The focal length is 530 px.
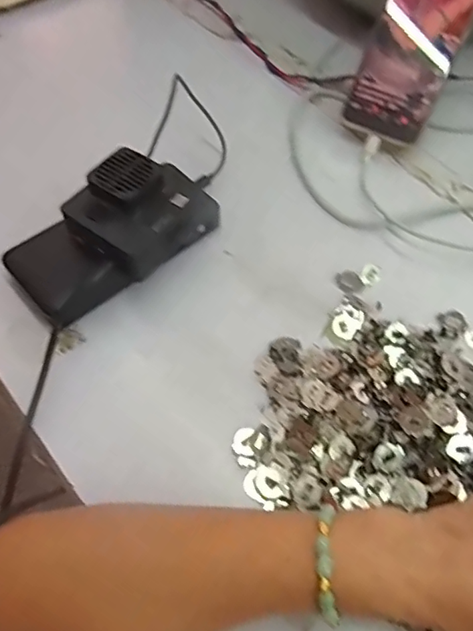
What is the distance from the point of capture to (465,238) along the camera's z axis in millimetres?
428

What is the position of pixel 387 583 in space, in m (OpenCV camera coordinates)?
(0.069, 0.123, 0.237)

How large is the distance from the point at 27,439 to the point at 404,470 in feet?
0.778

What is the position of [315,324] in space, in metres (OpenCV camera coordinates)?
(0.058, 0.007, 0.386)

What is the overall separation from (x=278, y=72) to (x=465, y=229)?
25.8cm

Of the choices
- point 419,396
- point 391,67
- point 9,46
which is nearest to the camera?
point 419,396

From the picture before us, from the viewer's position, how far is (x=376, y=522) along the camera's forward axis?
0.258 metres

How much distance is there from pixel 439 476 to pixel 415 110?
316 millimetres

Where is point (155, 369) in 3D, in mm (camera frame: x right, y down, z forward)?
(-55, 37, 364)

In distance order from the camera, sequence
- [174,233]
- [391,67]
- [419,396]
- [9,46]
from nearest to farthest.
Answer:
[419,396]
[174,233]
[391,67]
[9,46]

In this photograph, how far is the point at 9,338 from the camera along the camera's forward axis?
0.387 m

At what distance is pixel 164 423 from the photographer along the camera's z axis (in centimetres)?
34.8

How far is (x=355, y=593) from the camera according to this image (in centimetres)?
23.9

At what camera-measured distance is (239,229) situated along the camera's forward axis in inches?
16.87

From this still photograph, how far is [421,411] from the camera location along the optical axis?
0.339 m

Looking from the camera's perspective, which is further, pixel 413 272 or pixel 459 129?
pixel 459 129

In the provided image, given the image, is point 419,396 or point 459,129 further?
point 459,129

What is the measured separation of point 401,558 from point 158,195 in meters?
0.268

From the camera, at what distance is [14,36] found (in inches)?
22.80

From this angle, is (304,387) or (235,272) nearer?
(304,387)

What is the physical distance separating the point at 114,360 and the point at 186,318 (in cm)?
5.8

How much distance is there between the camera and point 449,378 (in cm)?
34.9

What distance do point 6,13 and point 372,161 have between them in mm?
438
